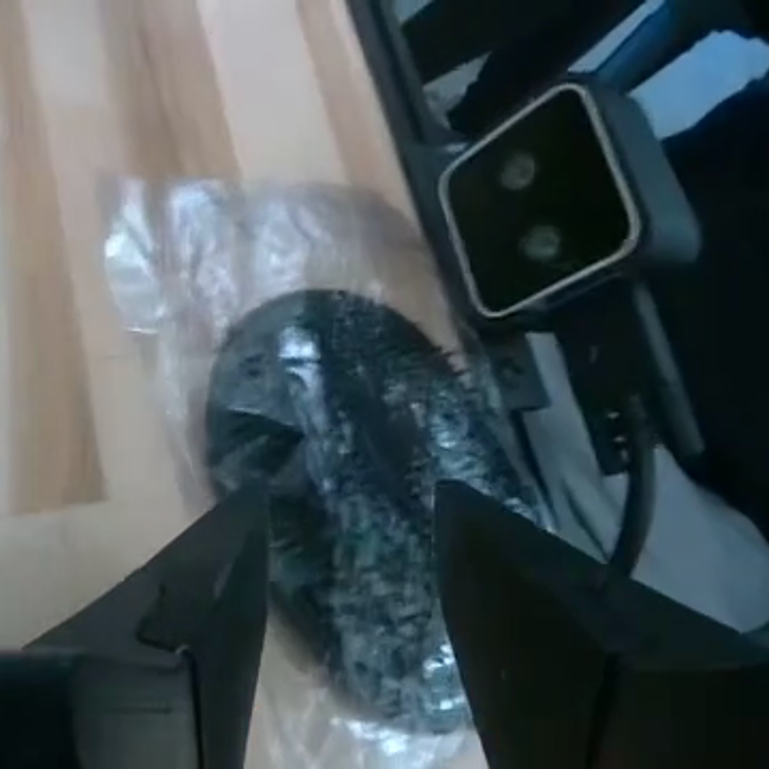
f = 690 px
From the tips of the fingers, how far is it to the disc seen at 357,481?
From the end effector fingertips to the disc seen at 357,481 it is 25 mm.
